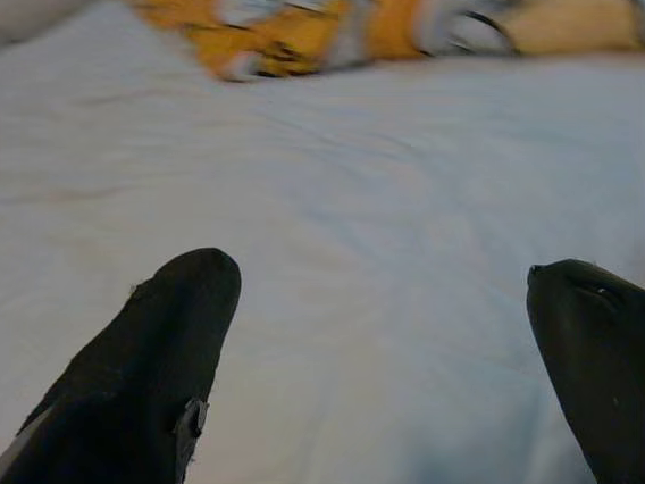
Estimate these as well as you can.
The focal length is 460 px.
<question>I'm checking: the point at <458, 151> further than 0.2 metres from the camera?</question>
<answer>yes</answer>
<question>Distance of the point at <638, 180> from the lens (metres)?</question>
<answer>0.317</answer>
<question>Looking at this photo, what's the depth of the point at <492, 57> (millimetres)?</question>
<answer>450</answer>
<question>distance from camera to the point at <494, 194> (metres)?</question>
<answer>0.349</answer>
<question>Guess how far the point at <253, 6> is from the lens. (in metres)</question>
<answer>0.705</answer>
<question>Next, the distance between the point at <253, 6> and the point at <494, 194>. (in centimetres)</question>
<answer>53.5</answer>
